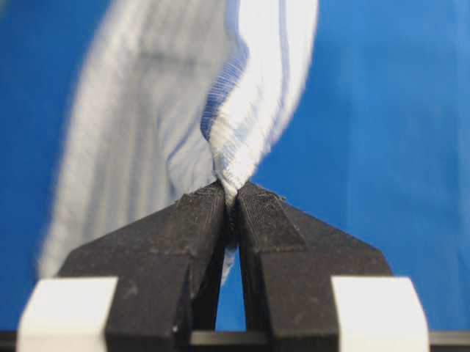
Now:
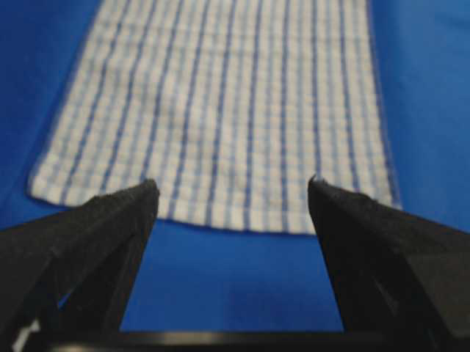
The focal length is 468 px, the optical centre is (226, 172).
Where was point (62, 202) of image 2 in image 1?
hidden
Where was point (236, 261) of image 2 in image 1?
out of view
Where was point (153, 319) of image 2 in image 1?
out of view
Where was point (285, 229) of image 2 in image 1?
out of view
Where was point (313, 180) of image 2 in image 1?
moved
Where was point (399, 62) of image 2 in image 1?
out of view
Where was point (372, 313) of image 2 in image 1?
on the gripper
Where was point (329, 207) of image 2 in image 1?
on the gripper
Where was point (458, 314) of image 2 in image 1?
on the gripper
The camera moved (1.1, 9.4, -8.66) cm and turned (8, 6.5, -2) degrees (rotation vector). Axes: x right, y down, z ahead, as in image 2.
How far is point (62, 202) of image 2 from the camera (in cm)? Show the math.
Same point in image 1: hidden, so can't triangulate
Depth by eye ≈ 32.8 cm
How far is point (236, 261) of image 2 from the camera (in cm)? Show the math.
Same point in image 1: out of view, so can't triangulate
Depth by eye ≈ 31.2 cm
